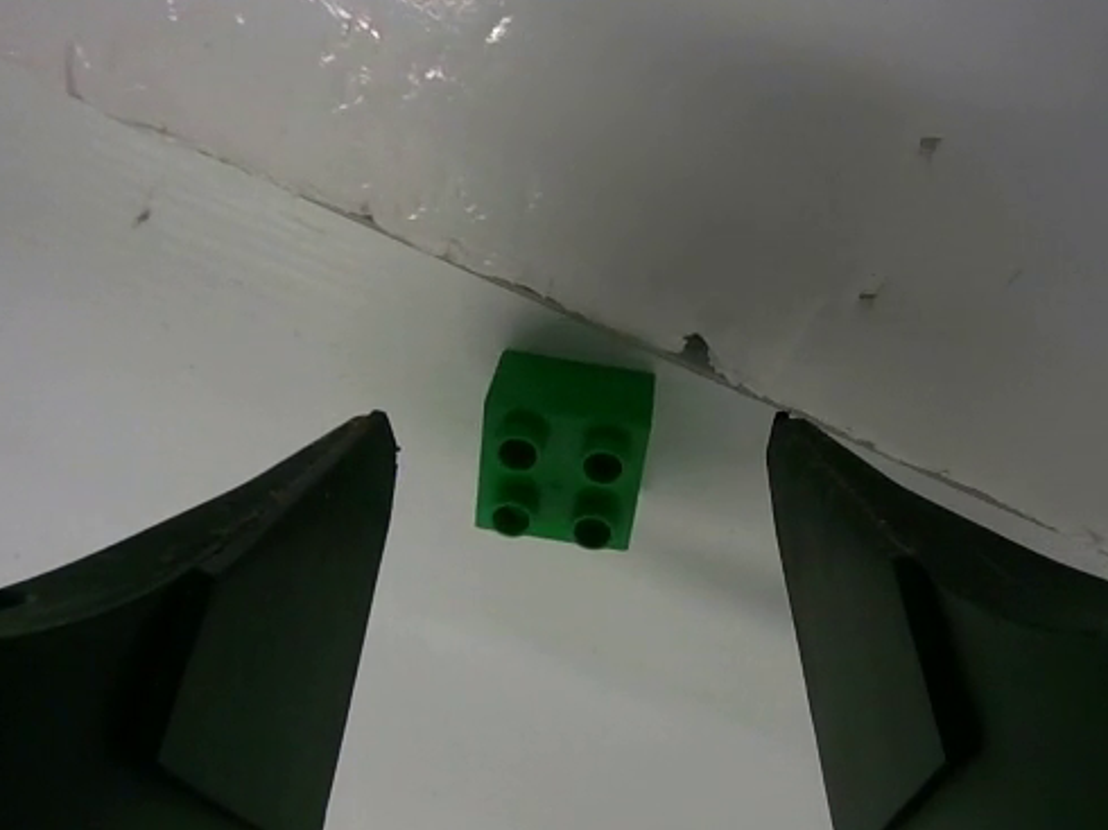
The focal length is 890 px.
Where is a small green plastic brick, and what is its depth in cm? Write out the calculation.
Pixel: (568, 424)
Endpoints: (548, 537), (576, 363)
Span in the image = √((576 − 548)² + (537 − 363)²) = 176 px
Physical span ≈ 3.4 cm
Distance from the camera = focal length × physical span / span in the image = 890 × 3.4 / 176 = 17.2 cm
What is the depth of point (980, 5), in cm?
13.6
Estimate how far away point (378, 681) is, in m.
0.23
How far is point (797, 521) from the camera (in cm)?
13.0
